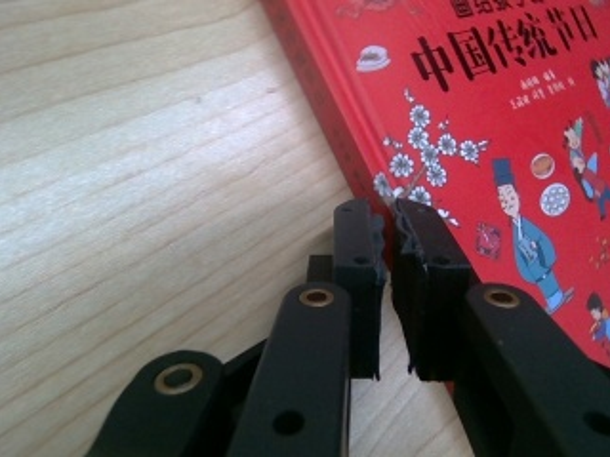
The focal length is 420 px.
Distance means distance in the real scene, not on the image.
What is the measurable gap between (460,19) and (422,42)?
0.023 m

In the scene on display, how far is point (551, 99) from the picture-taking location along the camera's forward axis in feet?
0.456

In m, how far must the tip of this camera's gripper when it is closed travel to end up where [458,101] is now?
0.045

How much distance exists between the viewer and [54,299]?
0.083 meters

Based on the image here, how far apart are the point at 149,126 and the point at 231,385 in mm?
63

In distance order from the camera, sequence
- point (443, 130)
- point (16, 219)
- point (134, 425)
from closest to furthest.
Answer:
point (134, 425) → point (16, 219) → point (443, 130)

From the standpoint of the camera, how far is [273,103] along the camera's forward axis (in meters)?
0.111

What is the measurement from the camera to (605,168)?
0.479ft

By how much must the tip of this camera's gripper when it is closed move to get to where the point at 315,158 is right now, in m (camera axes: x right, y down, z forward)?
(-0.017, -0.021, 0.001)

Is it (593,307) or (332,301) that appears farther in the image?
(593,307)

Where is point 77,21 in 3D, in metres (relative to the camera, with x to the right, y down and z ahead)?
(-0.050, -0.046, 0.096)

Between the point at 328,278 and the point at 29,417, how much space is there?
0.059 m

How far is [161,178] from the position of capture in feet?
0.315

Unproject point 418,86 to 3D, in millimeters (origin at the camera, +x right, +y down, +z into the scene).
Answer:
(30, -37, 107)

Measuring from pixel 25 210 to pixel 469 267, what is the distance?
0.085 m

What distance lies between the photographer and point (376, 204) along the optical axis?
97 millimetres

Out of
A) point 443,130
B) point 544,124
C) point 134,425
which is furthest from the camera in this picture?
point 544,124

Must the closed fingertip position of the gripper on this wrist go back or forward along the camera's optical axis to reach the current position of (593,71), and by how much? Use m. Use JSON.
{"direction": "forward", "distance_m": 0.047}

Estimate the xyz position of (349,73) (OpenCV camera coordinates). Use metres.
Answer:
(0.011, -0.037, 0.098)

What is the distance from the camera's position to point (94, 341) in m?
0.084

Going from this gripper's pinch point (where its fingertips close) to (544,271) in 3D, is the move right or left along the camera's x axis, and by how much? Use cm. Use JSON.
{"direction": "right", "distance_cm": 5.0}

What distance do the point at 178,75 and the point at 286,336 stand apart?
0.238ft

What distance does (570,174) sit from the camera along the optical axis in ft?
0.438

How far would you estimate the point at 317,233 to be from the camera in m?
0.108

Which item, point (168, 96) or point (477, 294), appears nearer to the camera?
point (477, 294)

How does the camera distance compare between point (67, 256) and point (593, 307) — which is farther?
point (593, 307)

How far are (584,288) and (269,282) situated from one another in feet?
0.322
